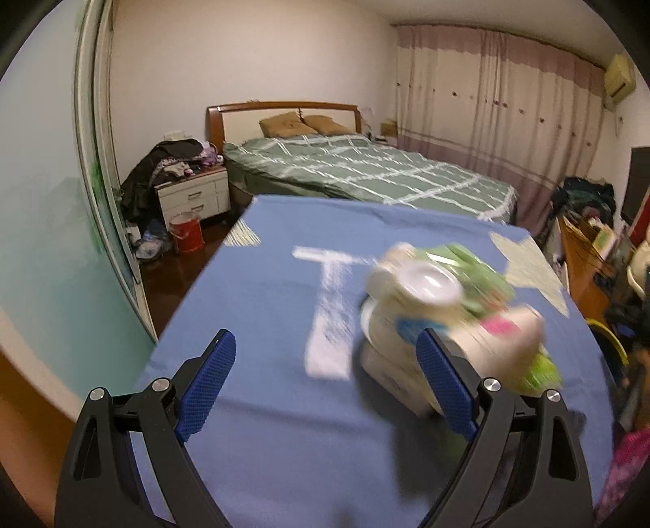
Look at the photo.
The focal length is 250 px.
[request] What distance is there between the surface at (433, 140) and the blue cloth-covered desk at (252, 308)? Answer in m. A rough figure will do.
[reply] 3.43 metres
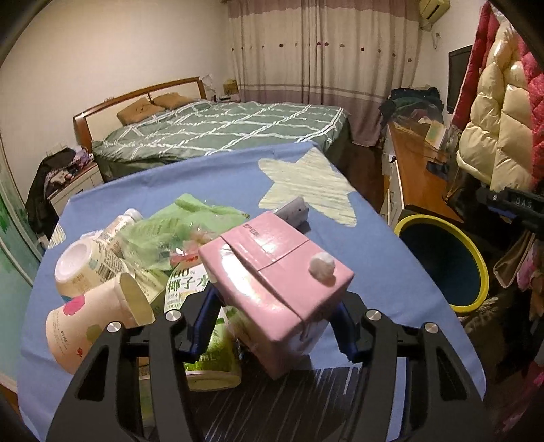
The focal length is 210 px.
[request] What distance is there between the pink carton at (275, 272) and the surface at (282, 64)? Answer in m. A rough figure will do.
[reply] 3.38 metres
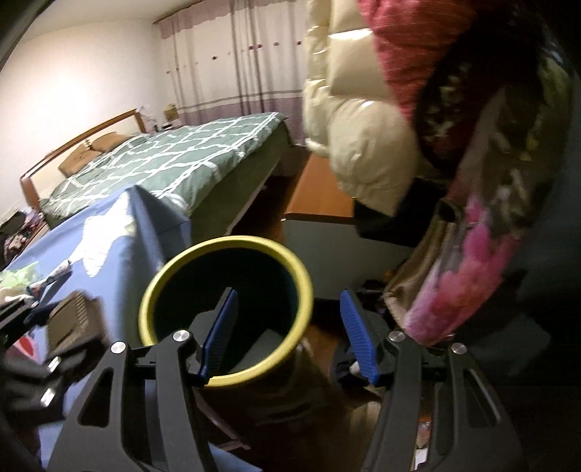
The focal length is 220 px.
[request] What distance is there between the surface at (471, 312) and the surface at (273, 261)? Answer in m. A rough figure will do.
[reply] 0.27 metres
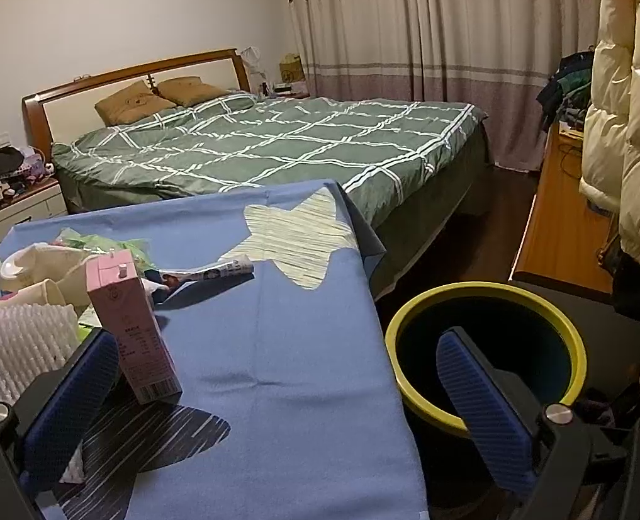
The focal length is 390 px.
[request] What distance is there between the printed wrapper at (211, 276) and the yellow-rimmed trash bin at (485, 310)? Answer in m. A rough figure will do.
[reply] 0.35 metres
